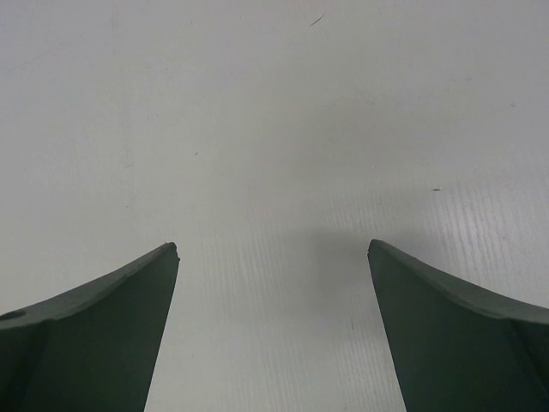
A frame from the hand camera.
Question: Judging from the image, how far is point column 76, row 131 from point column 204, row 321?
[a] 17 centimetres
[b] 27 centimetres
Answer: b

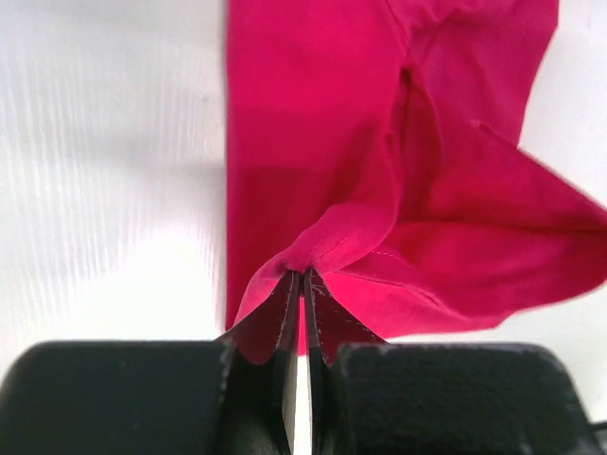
Question: Judging from the image, how far is point column 172, row 14 from point column 193, row 336?
[a] 2 centimetres
[b] 19 centimetres
[c] 9 centimetres
[d] 4 centimetres
Answer: b

